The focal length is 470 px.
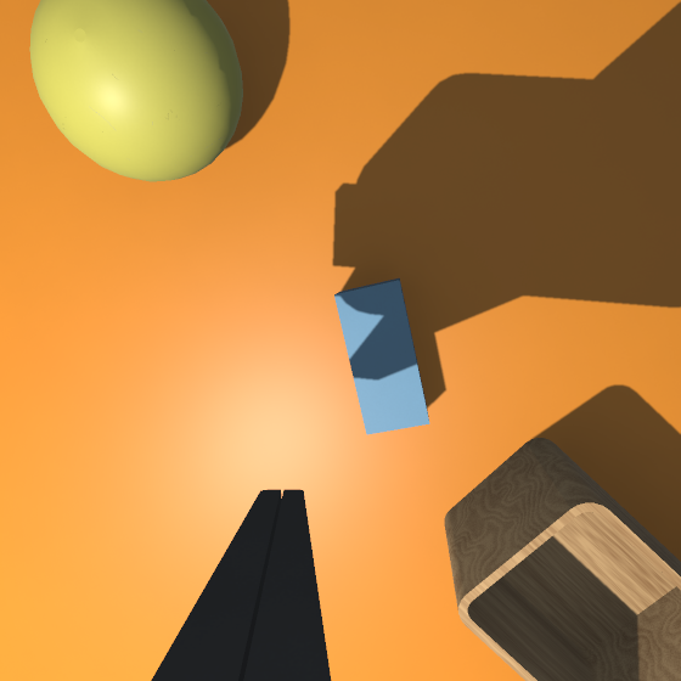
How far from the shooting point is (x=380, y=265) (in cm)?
19.6

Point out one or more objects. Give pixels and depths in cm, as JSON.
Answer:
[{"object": "bin", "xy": [569, 580], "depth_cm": 20.6}, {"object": "block", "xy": [382, 356], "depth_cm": 18.3}, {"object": "ball", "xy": [139, 82], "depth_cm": 13.5}]

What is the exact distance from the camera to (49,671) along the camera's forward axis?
0.257 meters

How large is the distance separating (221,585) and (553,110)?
19.2 cm

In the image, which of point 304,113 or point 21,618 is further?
point 21,618

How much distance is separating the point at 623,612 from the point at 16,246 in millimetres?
319

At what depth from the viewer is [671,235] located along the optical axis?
0.180 metres

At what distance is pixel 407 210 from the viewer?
0.625ft

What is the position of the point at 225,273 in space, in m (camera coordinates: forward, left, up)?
(0.205, 0.050, 0.030)

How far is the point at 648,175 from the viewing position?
177 millimetres

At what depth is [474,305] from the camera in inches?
7.62

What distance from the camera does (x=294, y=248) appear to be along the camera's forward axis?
199mm

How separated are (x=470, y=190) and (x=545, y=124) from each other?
0.036 m

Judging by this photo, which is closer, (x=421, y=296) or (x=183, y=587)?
(x=421, y=296)

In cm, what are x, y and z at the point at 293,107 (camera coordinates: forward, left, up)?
(18.9, 1.9, 9.4)

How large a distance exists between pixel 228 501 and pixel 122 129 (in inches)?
6.46

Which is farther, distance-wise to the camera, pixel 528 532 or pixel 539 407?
pixel 539 407

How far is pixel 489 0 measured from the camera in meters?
0.174
